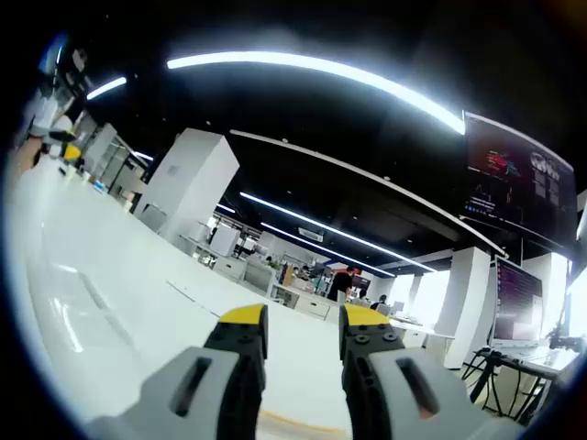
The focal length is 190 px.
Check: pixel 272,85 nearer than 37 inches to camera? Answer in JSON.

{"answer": false}

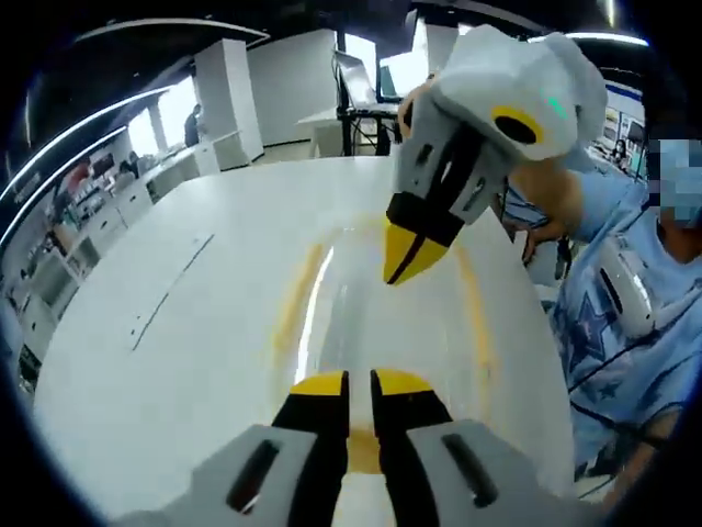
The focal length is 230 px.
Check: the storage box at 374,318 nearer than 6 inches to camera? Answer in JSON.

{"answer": false}

